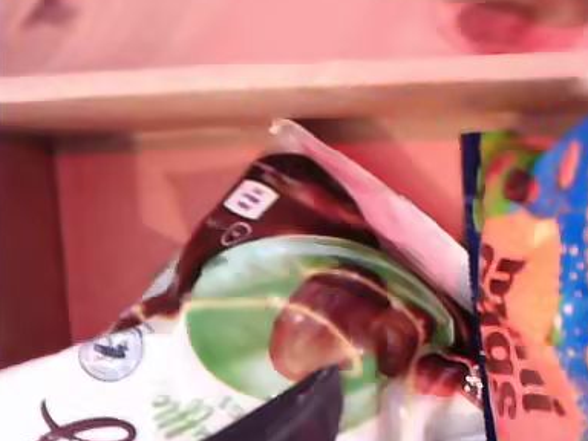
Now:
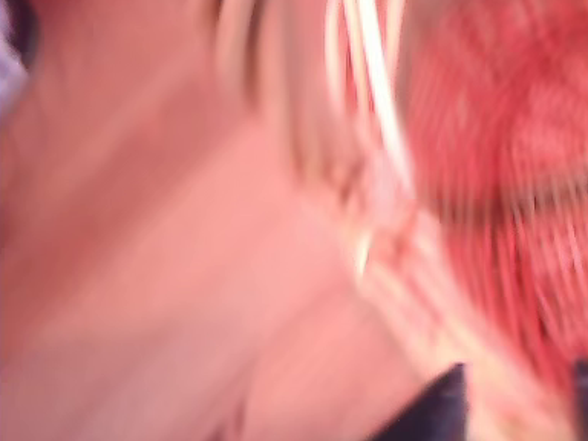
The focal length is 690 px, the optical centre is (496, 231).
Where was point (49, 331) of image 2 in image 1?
out of view
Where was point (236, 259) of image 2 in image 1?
out of view
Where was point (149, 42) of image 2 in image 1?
out of view
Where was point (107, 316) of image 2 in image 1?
out of view
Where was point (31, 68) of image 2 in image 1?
out of view
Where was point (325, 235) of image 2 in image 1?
out of view
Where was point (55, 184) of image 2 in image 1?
out of view
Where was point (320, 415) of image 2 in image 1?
out of view
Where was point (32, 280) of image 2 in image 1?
out of view
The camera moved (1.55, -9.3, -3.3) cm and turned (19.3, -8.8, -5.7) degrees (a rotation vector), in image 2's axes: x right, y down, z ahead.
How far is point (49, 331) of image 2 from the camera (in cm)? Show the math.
Same point in image 1: out of view, so can't triangulate
Depth ≈ 31.6 cm
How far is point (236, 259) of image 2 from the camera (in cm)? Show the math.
Same point in image 1: out of view, so can't triangulate
Depth ≈ 30.8 cm
